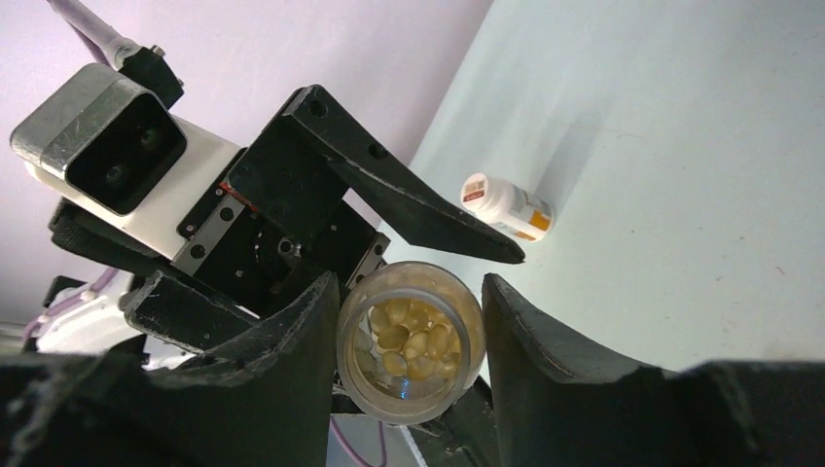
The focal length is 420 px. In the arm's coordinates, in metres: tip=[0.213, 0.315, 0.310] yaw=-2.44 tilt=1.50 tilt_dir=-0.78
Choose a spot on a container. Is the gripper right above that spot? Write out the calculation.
Container: at (411, 325)
Going straight down, the gripper lands at: (729, 393)
Error right in the image ≈ 0.007 m, after correcting for the viewing angle (in raw pixels, the point is left of the landing spot)
Error up in the image ≈ -0.019 m, after correcting for the viewing angle (in raw pixels, the point is above the landing spot)
Image right, in the arm's axes = (cos(yaw), sin(yaw)) = (cos(-2.44), sin(-2.44)) = (-0.764, -0.645)
Image up, in the arm's axes = (-sin(yaw), cos(yaw)) = (0.645, -0.764)
Move = error right × image right + error up × image up = 0.007 × (-0.764, -0.645) + (-0.019) × (0.645, -0.764) = (-0.018, 0.010) m
Target = tip + move = (0.213, 0.315) + (-0.018, 0.010) = (0.195, 0.325) m
Distance to move = √((-0.018)² + 0.010²) = 0.021 m
Lined up (within 0.02 m)? 0.021 ≥ 0.02, so no
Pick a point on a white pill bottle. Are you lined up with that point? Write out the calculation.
White pill bottle: at (508, 208)
Going straight down, the gripper lands at: (729, 393)
Error right in the image ≈ -0.108 m
Error up in the image ≈ 0.190 m
Image right, in the arm's axes = (cos(yaw), sin(yaw)) = (cos(-2.44), sin(-2.44)) = (-0.764, -0.645)
Image up, in the arm's axes = (-sin(yaw), cos(yaw)) = (0.645, -0.764)
Move = error right × image right + error up × image up = -0.108 × (-0.764, -0.645) + 0.190 × (0.645, -0.764) = (0.205, -0.076) m
Target = tip + move = (0.213, 0.315) + (0.205, -0.076) = (0.418, 0.239) m
Distance to move = √(0.205² + (-0.076)²) = 0.219 m
Lined up (within 0.02 m)? 0.219 ≥ 0.02, so no
